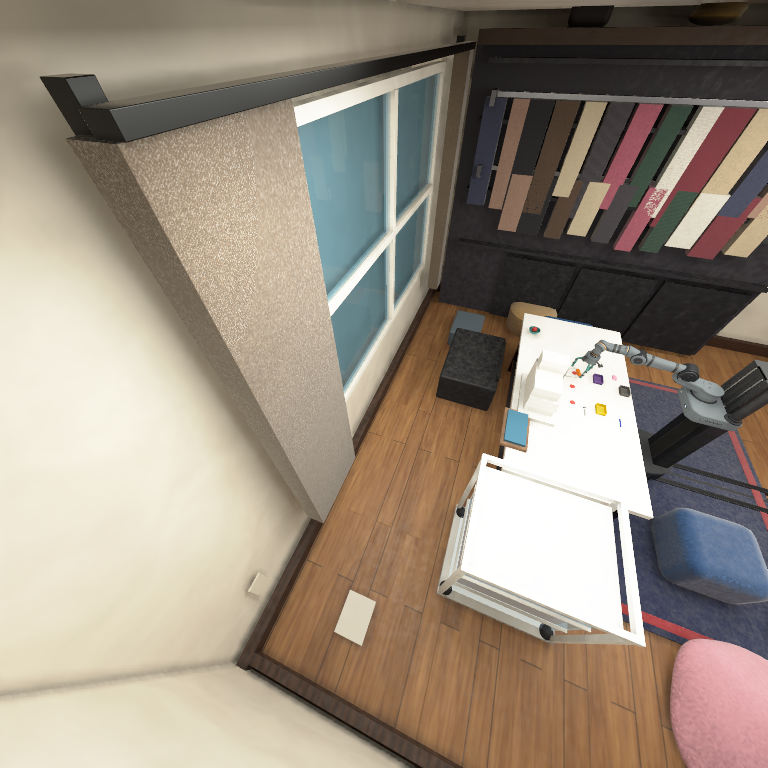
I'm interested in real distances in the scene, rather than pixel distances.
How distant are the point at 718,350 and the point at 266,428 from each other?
528.5cm

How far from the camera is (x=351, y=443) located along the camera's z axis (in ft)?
6.95

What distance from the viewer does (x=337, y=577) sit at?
2.23 metres

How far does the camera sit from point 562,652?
6.393 feet

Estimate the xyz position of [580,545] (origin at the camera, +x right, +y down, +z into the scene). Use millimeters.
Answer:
(1012, 832, 1558)

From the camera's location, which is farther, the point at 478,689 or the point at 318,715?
the point at 478,689

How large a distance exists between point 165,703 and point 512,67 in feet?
14.41

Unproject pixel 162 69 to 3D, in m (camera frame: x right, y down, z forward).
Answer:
(-0.516, -0.732, 0.704)

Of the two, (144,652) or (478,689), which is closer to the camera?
(144,652)

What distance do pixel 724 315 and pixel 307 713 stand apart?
16.162 ft

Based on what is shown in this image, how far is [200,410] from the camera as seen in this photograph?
3.553 feet

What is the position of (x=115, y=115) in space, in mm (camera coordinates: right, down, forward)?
(-405, -405, 456)

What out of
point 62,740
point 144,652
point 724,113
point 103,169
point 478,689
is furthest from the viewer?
point 724,113

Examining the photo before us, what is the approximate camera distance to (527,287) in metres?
3.69

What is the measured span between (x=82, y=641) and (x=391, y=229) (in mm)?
2431

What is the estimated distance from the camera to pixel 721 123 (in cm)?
222.9

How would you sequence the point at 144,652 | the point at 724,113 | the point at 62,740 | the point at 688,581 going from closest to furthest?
the point at 62,740 → the point at 144,652 → the point at 688,581 → the point at 724,113

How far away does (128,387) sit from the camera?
0.83m

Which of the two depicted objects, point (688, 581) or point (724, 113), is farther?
point (724, 113)

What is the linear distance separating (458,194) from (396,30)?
5.943 feet

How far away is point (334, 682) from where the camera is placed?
6.130 feet

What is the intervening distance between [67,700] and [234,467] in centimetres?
74.9

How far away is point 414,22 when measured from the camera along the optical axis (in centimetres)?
181.8
